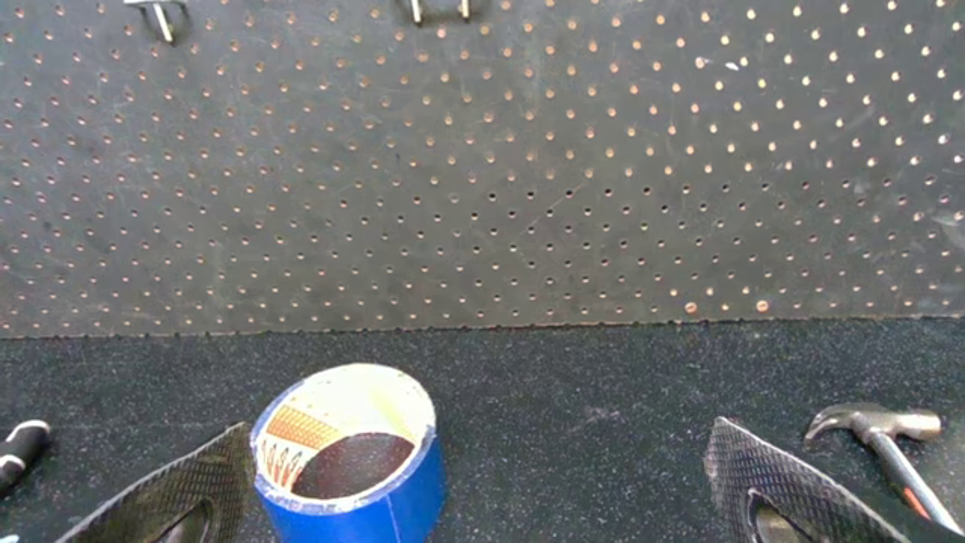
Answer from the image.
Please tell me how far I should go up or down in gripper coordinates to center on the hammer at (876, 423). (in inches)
down by 4.7 inches
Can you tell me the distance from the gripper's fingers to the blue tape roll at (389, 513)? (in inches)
approx. 5.6 inches
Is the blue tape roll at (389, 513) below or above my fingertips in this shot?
below
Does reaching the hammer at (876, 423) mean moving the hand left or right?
right
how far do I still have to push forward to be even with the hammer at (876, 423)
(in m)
approx. 0.124 meters
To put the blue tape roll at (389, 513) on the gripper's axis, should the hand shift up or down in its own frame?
down
